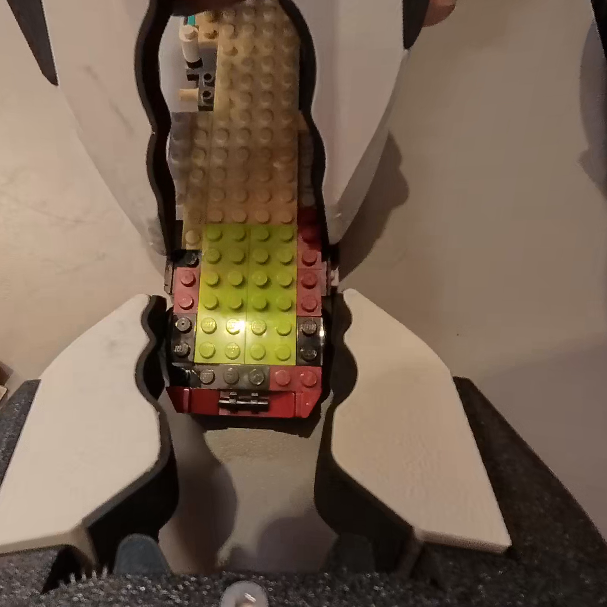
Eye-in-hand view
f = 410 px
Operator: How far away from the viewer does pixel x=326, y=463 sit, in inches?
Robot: Approximately 2.9 in
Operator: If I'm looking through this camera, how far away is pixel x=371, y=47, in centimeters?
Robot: Approximately 10.5 cm
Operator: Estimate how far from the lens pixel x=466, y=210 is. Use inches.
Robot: Approximately 7.0 in
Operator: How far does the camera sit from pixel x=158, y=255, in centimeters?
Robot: Approximately 16.0 cm
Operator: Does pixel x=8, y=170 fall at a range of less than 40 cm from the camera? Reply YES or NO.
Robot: YES
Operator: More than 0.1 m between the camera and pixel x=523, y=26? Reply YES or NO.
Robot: YES
